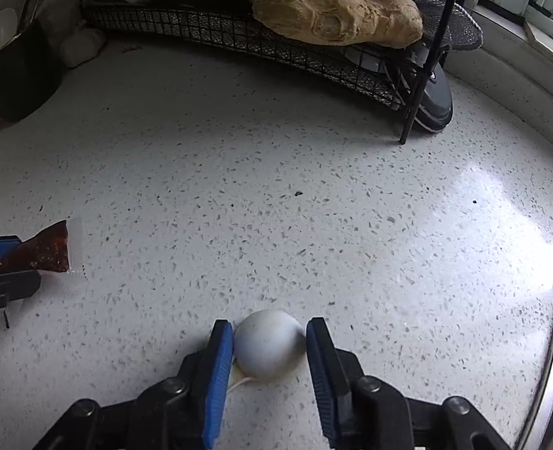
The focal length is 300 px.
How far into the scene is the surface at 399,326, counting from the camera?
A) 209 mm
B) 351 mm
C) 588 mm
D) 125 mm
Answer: D
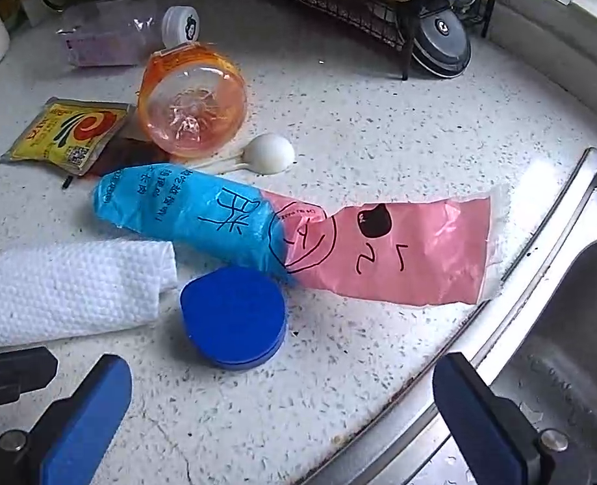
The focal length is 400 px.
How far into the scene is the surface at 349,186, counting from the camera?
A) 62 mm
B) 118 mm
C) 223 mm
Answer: C
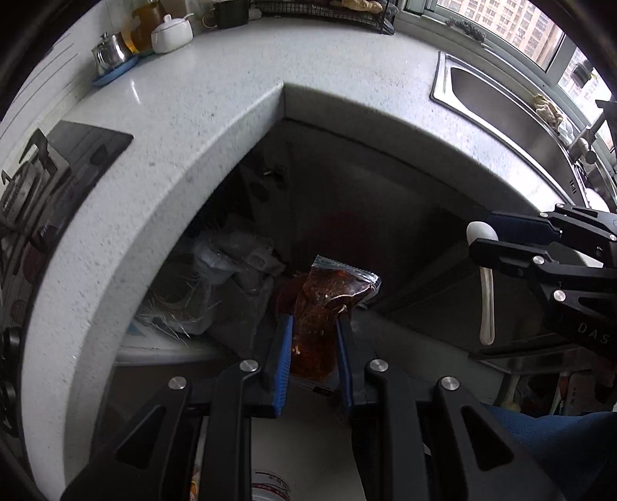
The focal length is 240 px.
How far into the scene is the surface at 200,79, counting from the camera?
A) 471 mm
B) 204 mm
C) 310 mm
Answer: B
